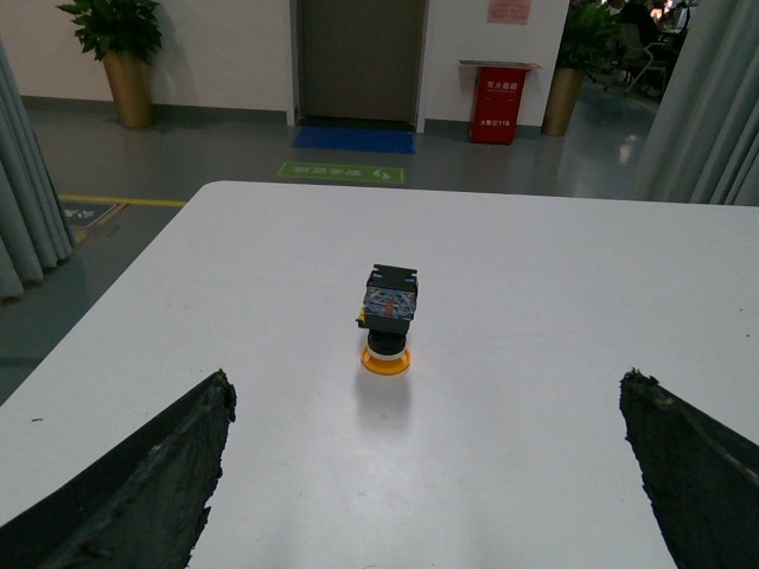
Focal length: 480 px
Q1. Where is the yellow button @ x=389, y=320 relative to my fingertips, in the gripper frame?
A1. Left: 0.2 cm, then down: 10.9 cm, then forward: 19.1 cm

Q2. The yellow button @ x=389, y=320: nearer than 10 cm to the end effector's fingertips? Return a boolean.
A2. False

